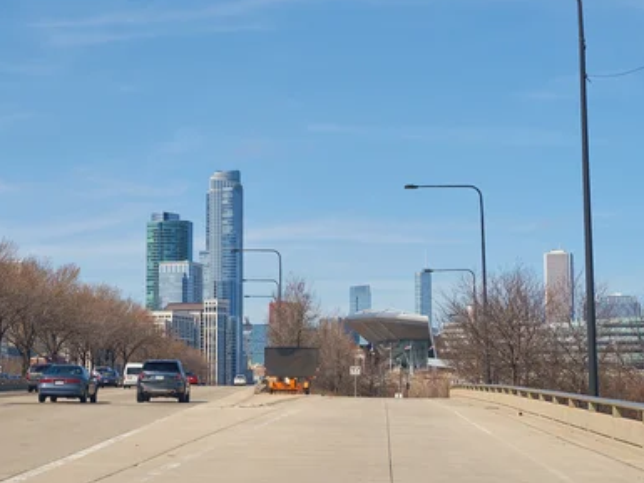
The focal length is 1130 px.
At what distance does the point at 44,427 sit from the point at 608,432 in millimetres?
13475

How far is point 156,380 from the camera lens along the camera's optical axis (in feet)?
149

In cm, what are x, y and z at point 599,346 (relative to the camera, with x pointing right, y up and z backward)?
(1580, -600, -6459)

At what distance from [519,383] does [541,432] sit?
34296mm

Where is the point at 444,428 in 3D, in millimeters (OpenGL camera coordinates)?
(3289, -5051, -30477)

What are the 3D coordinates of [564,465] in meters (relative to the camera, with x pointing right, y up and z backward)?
(4.13, -3.82, -19.32)

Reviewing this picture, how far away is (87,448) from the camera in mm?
21238

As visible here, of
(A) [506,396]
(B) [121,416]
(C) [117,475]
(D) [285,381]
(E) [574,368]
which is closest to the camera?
(C) [117,475]

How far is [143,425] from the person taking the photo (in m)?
28.9

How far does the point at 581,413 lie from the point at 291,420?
911 centimetres

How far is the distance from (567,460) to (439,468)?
318 centimetres

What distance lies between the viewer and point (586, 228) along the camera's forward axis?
28.2 meters

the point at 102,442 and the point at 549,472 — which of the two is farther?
the point at 102,442

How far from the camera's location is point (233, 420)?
3198 cm

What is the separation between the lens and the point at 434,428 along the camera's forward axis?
30.3 meters

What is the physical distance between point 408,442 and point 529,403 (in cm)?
1406

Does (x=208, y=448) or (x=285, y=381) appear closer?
(x=208, y=448)

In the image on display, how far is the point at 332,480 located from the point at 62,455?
579cm

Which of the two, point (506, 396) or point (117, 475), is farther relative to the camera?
point (506, 396)

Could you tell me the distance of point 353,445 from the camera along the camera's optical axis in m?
23.3

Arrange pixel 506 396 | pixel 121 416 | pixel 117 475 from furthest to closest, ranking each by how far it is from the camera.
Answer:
pixel 506 396 > pixel 121 416 > pixel 117 475

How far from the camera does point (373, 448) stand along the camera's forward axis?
22.5 metres

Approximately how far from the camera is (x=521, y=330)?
6467 cm
